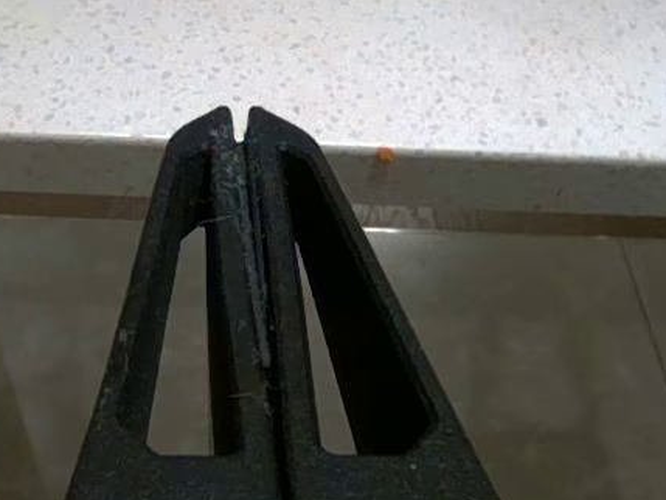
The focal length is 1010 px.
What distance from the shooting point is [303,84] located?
0.451m

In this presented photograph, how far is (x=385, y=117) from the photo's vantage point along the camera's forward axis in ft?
1.468

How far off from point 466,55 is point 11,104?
0.210m

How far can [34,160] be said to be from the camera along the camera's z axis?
0.414 metres

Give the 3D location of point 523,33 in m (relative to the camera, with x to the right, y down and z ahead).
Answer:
(0.088, -0.103, 0.500)

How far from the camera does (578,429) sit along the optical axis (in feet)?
4.537

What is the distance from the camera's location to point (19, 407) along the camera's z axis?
1.248 m

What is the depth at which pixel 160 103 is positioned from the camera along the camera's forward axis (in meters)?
0.429

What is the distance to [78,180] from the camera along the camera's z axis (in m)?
0.424

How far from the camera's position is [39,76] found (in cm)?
42.6

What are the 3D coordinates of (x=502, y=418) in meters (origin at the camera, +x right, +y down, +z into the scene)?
(0.209, 0.215, 1.370)

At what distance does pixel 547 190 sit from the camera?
46.2 cm

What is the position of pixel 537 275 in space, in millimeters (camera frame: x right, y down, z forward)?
(284, 35, 1526)
